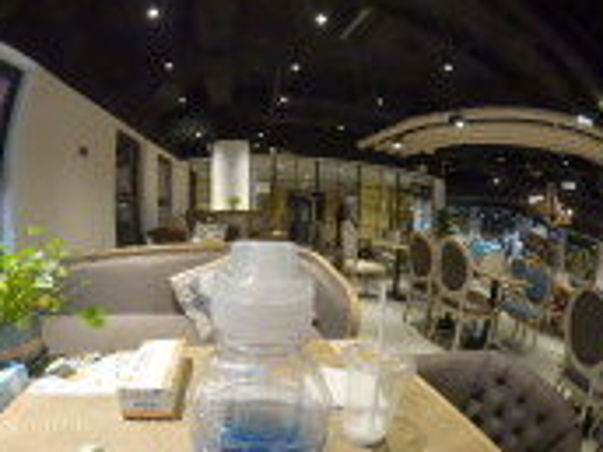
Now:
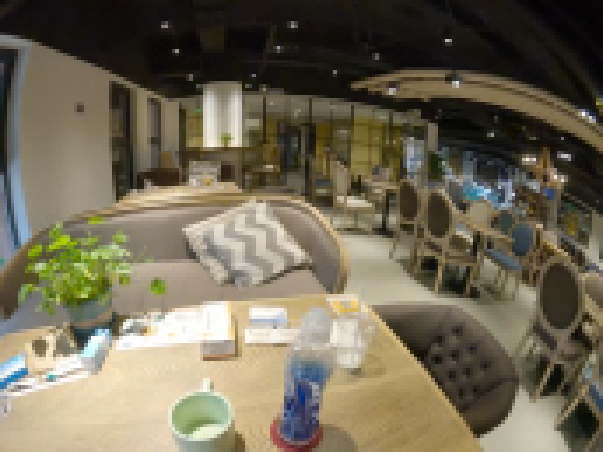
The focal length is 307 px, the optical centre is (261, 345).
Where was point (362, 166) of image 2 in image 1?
[371, 229]
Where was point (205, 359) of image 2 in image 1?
[127, 417]
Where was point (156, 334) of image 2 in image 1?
[80, 379]
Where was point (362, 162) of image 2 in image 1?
[371, 226]
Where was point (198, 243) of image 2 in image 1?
[184, 293]
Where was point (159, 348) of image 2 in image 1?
[74, 397]
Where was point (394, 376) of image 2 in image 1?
[441, 448]
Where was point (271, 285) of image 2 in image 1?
hidden
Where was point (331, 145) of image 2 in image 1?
[339, 210]
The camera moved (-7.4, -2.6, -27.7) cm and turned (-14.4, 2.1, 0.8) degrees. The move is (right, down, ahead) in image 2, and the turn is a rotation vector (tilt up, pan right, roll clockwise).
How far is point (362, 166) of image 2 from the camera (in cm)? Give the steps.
Same point in image 1: (371, 229)
Lens distortion: too large to triangulate
Depth by eye: about 558.3 cm
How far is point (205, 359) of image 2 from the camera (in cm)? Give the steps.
Same point in image 1: (127, 417)
Lens distortion: too large to triangulate
Depth by eye: about 67.1 cm
